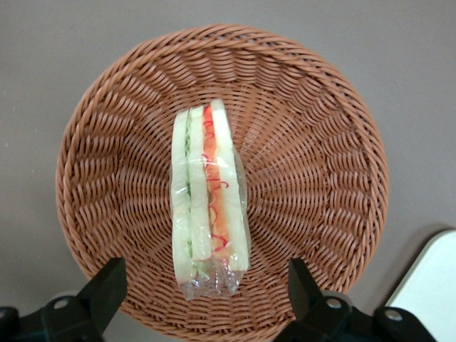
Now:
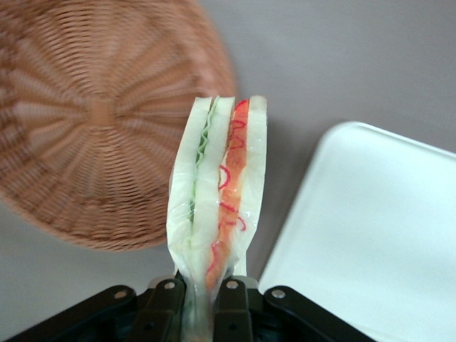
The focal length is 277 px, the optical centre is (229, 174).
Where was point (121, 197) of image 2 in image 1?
hidden
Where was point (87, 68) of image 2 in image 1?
hidden
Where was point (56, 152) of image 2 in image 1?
[156, 227]
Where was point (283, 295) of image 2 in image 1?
on the gripper
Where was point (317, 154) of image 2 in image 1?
[421, 256]
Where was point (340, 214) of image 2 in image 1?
[432, 315]
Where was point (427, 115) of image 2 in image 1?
out of view
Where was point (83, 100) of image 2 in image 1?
hidden
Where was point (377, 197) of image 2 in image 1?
out of view
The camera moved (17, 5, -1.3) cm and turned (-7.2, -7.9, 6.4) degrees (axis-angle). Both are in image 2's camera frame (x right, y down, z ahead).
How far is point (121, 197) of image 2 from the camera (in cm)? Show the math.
Same point in image 1: hidden, so can't triangulate
Depth by eye ≈ 33.3 cm
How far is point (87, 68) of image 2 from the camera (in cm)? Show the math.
Same point in image 1: hidden, so can't triangulate
Depth by eye ≈ 28.6 cm
